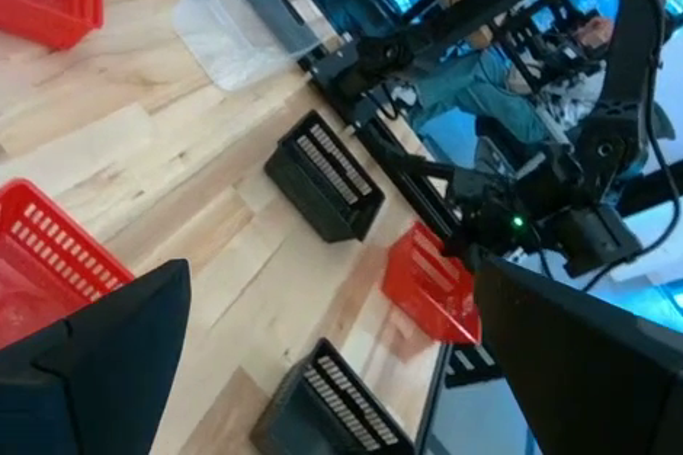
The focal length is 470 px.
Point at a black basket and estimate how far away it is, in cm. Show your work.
Location: (334, 183)
Edge pixels: (285, 135), (367, 230)
Apparent span = √((367 - 285)² + (230 - 135)²) = 125 px
True span ≈ 15.7 cm
Distance = focal length × true span / apparent span = 470 × 15.7 / 125 = 59.0 cm
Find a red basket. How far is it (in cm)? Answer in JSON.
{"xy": [9, 268], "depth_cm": 34.1}
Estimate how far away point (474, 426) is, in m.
2.194
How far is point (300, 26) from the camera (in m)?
0.742
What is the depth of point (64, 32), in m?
0.434
